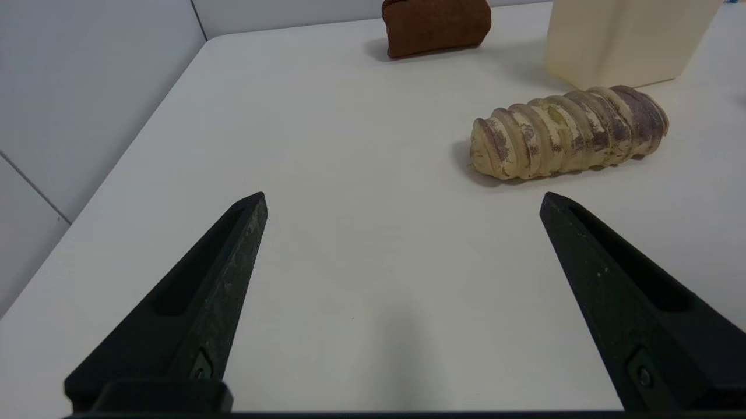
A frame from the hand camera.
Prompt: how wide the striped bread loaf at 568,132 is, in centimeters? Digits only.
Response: 6.3

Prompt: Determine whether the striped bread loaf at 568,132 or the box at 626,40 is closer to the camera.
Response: striped bread loaf

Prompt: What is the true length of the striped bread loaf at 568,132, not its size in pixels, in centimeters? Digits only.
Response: 15.0

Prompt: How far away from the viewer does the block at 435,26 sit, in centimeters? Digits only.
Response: 44.2

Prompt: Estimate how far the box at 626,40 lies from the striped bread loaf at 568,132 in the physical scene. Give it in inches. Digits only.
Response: 5.3

